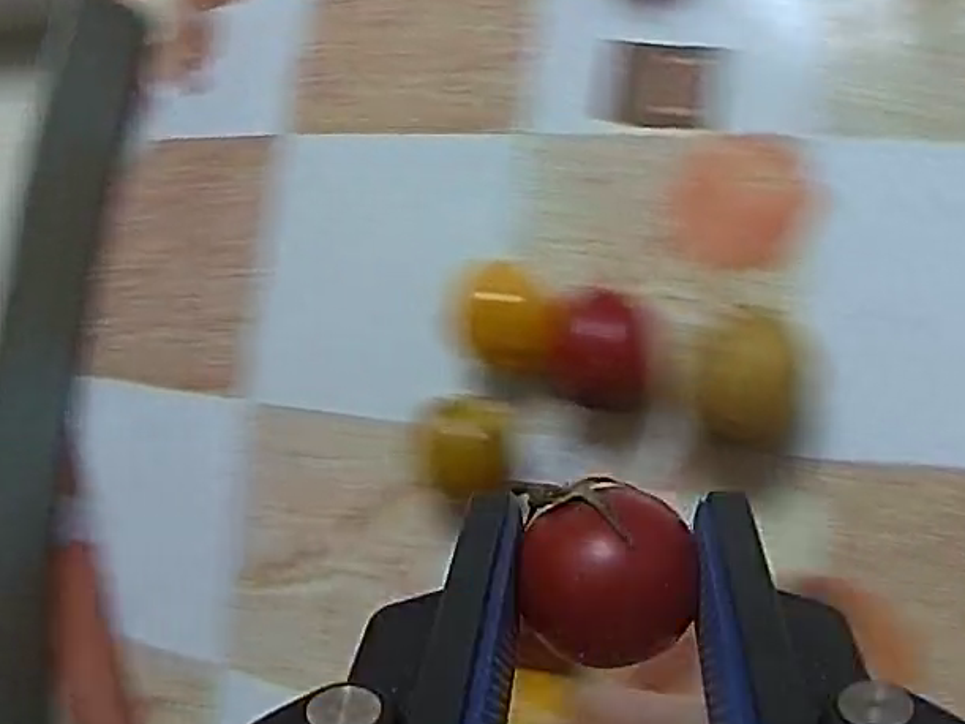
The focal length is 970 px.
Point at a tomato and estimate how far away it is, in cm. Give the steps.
Position in the image: (604, 554)
Edges: (607, 479), (607, 667)
Span in pixels = 667 - 479 = 188 px
Physical span ≈ 2.2 cm
Distance from the camera = focal length * physical span / span in pixels = 970 * 2.2 / 188 = 11.4 cm
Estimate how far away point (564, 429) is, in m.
0.201
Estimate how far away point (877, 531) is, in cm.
18.1
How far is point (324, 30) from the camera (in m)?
0.236
